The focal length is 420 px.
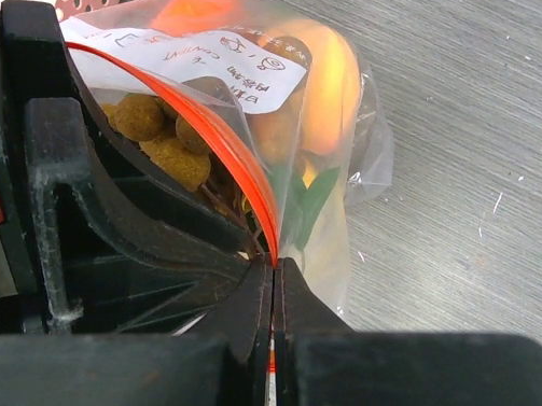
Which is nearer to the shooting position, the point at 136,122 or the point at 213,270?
the point at 213,270

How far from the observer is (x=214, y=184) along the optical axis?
0.201 m

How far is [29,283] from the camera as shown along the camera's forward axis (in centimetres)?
10.3

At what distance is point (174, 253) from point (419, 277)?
0.266 m

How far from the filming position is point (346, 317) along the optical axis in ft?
1.162

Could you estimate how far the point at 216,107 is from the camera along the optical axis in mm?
143

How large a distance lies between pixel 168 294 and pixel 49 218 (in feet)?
0.232

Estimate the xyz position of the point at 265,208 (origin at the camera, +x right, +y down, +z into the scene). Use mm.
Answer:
(-2, 2, 127)

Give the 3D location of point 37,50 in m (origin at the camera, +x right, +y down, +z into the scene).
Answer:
(-0.057, -0.037, 0.105)

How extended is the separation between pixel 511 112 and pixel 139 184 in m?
0.299

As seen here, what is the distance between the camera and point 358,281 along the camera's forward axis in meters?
0.351

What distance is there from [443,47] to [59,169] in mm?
325

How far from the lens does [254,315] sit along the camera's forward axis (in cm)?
9.1

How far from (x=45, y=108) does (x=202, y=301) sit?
0.312ft

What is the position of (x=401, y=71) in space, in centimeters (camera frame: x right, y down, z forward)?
(10.3, -10.4, 33.5)

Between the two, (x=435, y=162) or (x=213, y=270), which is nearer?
(x=213, y=270)

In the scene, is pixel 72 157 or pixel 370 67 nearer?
pixel 72 157

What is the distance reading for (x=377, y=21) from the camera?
33.6cm

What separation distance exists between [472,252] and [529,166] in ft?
0.260

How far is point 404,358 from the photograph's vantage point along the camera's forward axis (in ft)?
0.108

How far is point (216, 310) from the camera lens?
0.312 ft

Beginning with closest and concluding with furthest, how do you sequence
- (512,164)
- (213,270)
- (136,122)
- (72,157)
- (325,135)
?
(72,157), (213,270), (136,122), (325,135), (512,164)

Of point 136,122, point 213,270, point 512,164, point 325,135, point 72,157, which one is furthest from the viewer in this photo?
point 512,164
